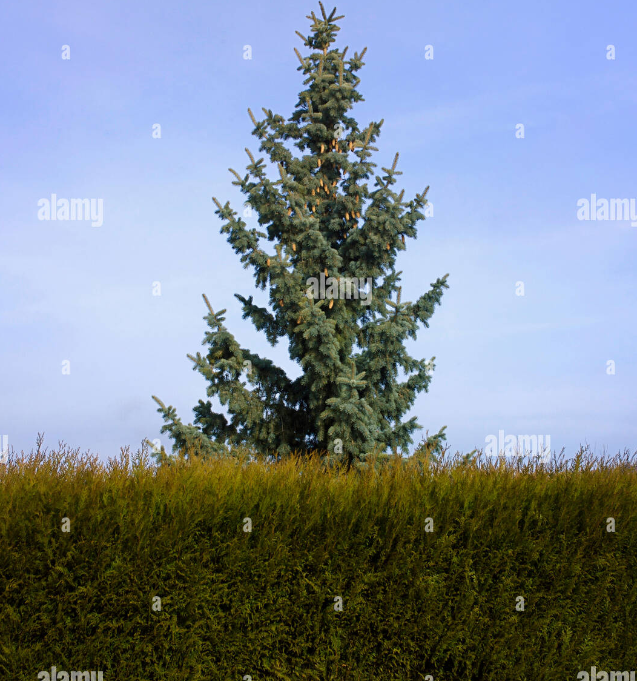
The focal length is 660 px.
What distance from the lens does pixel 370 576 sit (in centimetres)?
737

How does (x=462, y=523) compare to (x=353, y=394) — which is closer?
(x=462, y=523)

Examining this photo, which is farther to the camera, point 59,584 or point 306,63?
point 306,63

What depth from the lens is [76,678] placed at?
7.02 meters

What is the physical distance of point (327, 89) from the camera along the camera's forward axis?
1574 cm

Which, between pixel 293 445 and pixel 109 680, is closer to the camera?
pixel 109 680

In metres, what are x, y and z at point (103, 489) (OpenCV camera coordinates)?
(-2.36, 1.64, 7.40)

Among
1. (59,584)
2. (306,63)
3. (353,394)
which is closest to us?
(59,584)

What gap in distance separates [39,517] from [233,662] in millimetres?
2566

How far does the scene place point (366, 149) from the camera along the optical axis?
50.6 ft

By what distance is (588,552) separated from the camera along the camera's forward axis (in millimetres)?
8262

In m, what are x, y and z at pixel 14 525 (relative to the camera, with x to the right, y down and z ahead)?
(-3.15, 1.92, 7.03)

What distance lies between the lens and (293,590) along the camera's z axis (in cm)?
727

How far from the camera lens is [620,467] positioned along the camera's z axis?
9.70 m

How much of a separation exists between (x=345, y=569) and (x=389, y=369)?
25.8ft

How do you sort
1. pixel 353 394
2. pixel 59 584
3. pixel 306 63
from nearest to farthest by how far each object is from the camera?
pixel 59 584 < pixel 353 394 < pixel 306 63

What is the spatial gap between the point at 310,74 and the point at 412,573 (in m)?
12.6

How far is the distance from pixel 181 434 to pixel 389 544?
7.19m

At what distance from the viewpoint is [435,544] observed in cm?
761

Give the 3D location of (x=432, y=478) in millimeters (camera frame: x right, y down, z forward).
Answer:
(1420, 1715, 8220)

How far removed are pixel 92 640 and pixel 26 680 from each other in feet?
2.63

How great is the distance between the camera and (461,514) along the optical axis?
7.78 meters

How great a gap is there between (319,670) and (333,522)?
159 centimetres
